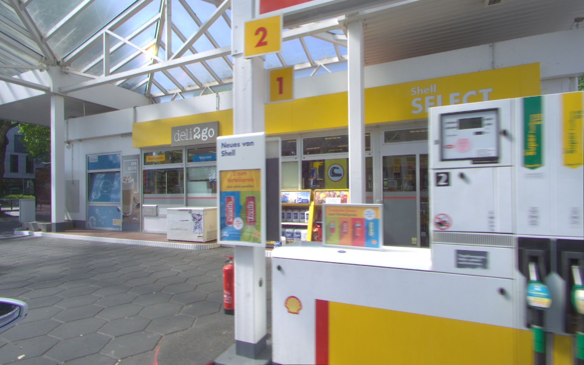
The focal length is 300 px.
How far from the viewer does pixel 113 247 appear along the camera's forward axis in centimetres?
821

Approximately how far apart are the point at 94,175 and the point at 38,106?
3924 millimetres

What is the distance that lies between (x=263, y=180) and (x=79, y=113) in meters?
14.9

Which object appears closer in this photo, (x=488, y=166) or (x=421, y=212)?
(x=488, y=166)

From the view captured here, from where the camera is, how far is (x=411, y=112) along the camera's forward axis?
21.4 ft

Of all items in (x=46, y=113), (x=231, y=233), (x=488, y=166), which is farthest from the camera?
(x=46, y=113)

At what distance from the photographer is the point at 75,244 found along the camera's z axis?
28.8ft

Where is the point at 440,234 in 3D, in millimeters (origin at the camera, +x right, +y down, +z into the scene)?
(4248, 1276, 8574)

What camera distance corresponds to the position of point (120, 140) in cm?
1086

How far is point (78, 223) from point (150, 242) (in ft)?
18.1

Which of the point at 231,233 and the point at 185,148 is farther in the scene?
the point at 185,148

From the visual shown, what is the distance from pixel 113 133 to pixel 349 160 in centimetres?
896

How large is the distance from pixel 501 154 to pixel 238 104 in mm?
1898

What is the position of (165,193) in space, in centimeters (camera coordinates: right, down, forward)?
(-422, 18, 990)

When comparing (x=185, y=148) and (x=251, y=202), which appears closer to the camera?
(x=251, y=202)

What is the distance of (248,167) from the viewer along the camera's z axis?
2424 millimetres

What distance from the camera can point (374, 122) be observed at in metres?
6.83

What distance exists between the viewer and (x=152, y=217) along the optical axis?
10.2m

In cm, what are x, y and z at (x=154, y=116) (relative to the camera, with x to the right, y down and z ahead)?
(-460, -228, 993)

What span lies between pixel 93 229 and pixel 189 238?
5408 millimetres

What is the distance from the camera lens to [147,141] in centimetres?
985

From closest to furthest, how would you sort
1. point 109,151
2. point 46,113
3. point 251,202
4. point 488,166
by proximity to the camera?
point 488,166
point 251,202
point 109,151
point 46,113

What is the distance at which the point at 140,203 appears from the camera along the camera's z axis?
10378mm
